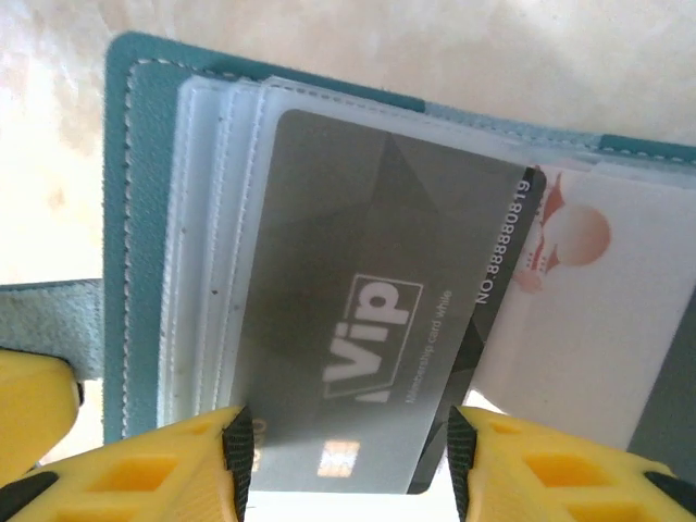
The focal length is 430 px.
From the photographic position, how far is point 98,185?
19.8 centimetres

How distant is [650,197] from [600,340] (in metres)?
0.030

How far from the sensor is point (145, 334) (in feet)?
0.269

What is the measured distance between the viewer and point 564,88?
94mm

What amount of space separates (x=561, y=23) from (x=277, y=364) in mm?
95

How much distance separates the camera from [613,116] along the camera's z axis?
3.54 inches

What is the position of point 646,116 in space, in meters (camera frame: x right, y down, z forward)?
(0.061, -0.031, 0.087)

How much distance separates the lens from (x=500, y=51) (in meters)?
0.099

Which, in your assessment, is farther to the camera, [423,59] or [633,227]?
[423,59]

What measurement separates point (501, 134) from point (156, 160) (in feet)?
0.241

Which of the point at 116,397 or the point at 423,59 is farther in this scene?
the point at 423,59

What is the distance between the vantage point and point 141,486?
0.072 meters

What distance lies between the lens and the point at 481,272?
89 mm

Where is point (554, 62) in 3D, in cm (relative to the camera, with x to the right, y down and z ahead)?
(4.6, -4.5, 9.4)

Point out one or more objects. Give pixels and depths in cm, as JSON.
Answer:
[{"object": "whitish card", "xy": [587, 315], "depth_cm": 8.7}, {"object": "grey card", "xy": [359, 305], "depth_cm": 8.5}]

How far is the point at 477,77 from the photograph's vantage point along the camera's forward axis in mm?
103

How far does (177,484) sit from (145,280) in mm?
36

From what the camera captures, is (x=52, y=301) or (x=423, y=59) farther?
(x=423, y=59)
